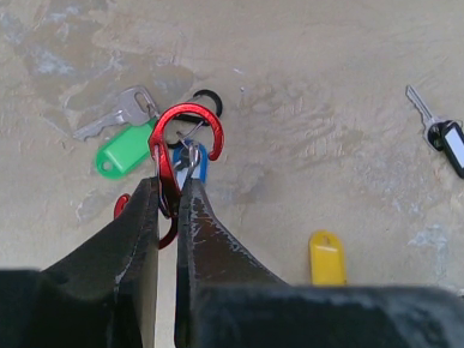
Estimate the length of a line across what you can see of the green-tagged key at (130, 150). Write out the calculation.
True size ≈ 2.2 cm
Endpoints: (118, 134), (139, 163)
Apparent size = √((139 - 118)² + (163 - 134)²) = 36 px
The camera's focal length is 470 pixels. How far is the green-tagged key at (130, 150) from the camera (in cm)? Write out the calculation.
Distance from the camera = focal length · true size / apparent size = 470 · 2.2 / 36 = 28.7 cm
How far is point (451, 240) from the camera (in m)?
0.334
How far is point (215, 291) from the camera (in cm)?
3.2
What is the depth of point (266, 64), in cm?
32.5
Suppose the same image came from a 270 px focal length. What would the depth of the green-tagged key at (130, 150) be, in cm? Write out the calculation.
Distance from the camera = focal length · true size / apparent size = 270 · 2.2 / 36 = 16.5 cm
